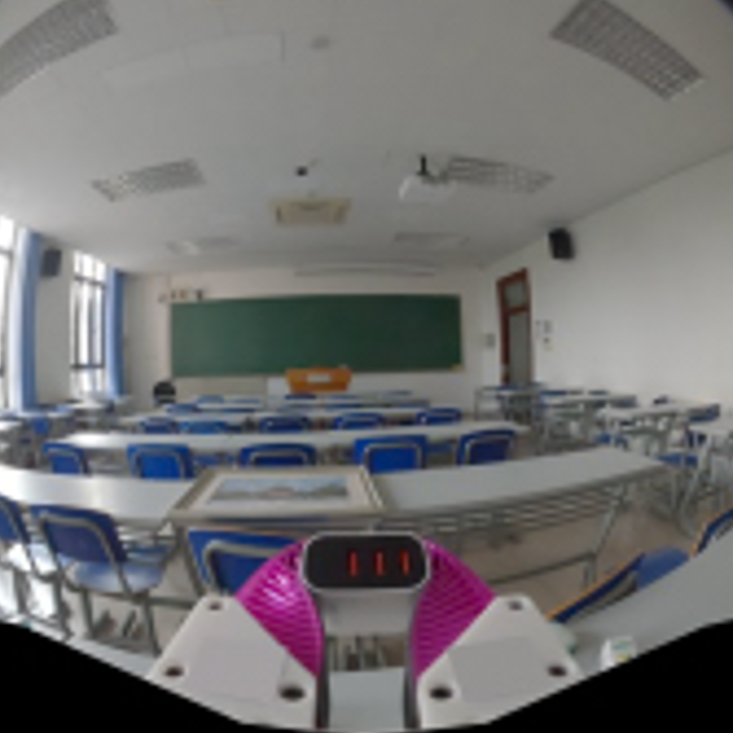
What's nearer the camera in this picture, point (199, 103) or point (515, 318)?
Answer: Closer: point (199, 103)
From the camera, how far is point (151, 291)?
Answer: Maybe 6.45 m.
What's the camera's distance to point (107, 542)?
Answer: It's about 0.84 m away.
camera to point (357, 129) distance pls
Answer: 2.70 m or so.
Estimate the camera's range to point (643, 476).
Answer: Somewhere near 1.16 m.
Please tell me the depth of point (212, 375) as seen from the camera.
Answer: Roughly 6.62 m from the viewpoint.
